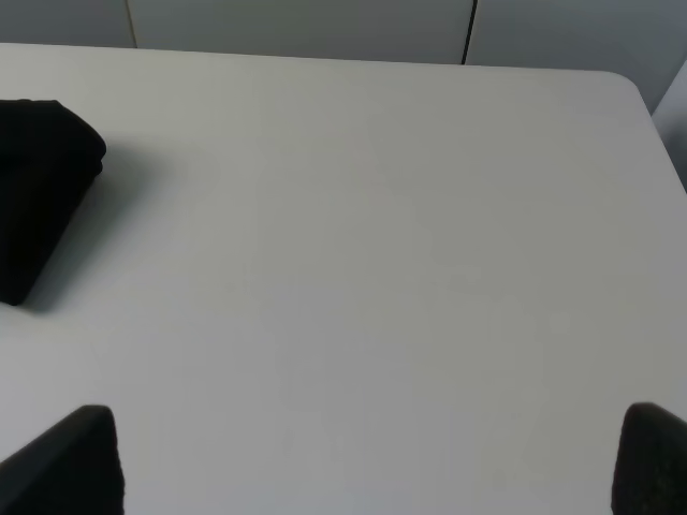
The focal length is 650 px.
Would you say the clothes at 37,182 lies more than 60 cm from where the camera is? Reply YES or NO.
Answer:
NO
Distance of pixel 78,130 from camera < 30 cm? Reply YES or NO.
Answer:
NO
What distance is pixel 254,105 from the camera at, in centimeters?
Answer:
57.6 cm
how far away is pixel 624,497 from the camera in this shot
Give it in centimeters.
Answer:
11.5 cm
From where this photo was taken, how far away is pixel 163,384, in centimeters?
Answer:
40.2 cm
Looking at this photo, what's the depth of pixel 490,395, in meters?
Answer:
0.414 m
